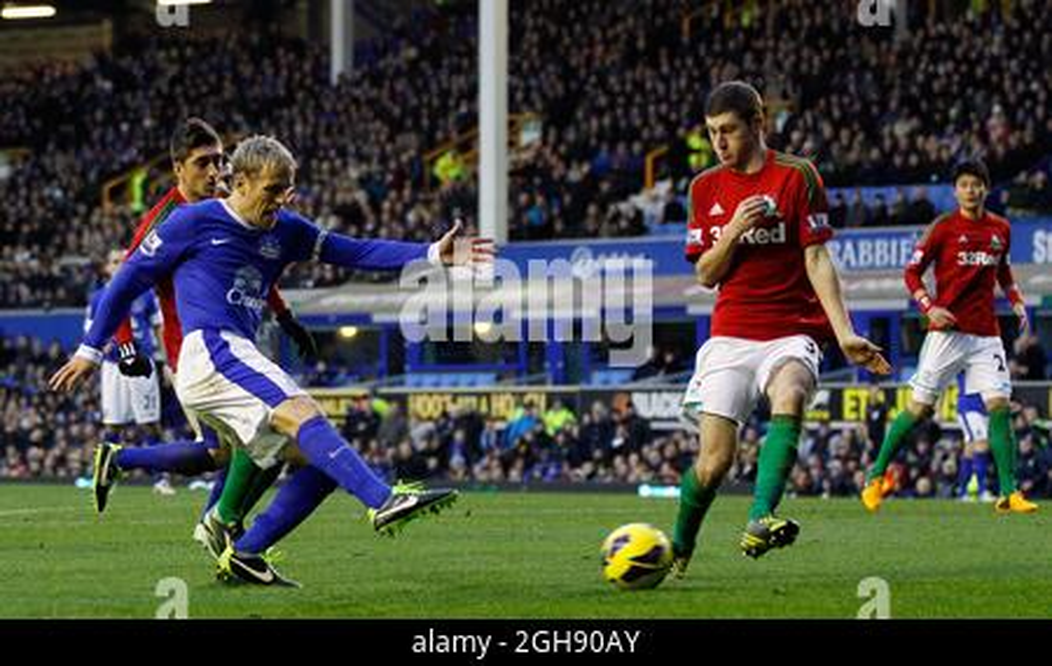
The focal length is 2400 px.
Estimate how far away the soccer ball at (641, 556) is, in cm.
1036.7
